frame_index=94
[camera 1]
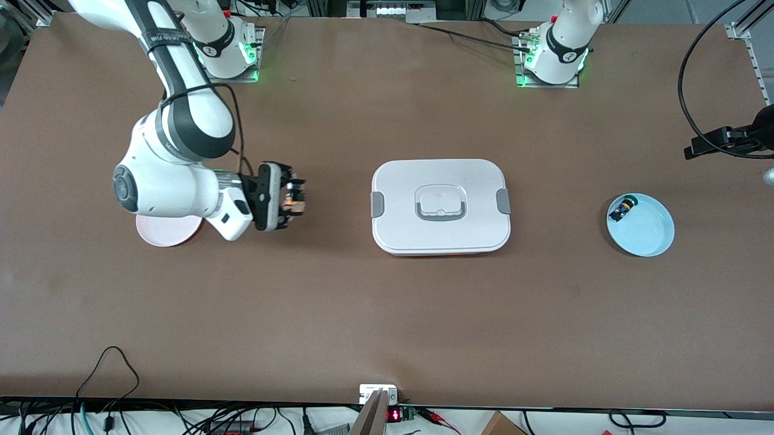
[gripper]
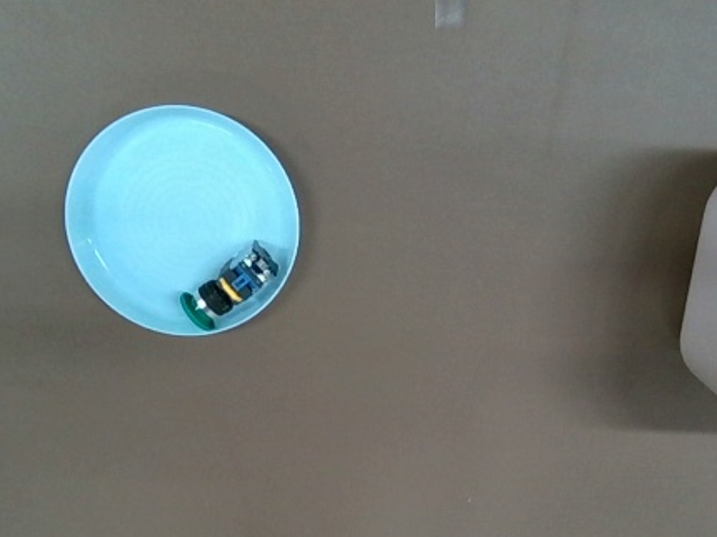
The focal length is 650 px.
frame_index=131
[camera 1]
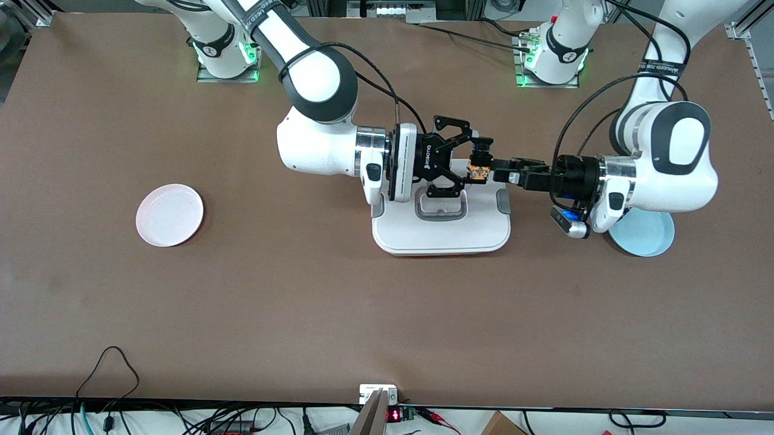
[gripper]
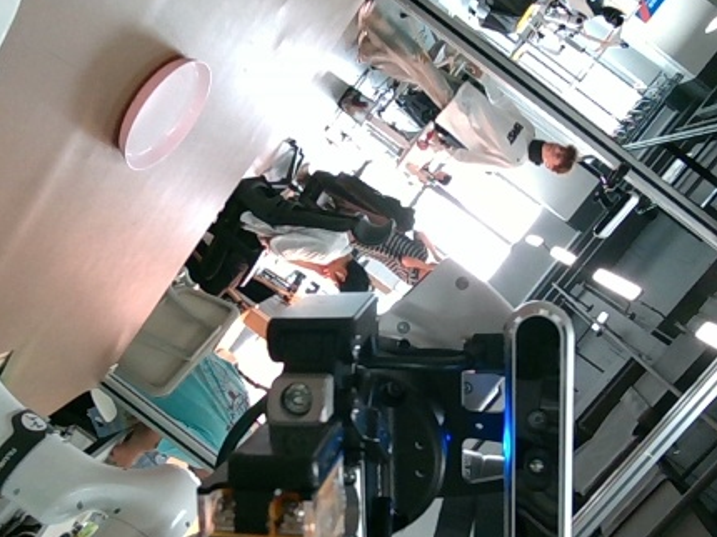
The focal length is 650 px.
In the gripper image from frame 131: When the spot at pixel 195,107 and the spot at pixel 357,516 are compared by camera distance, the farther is the spot at pixel 195,107.
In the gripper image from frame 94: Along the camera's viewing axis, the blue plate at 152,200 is 0.529 m out.
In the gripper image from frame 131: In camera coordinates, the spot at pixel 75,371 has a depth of 1.352 m.
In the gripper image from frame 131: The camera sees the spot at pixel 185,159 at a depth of 1.129 m.
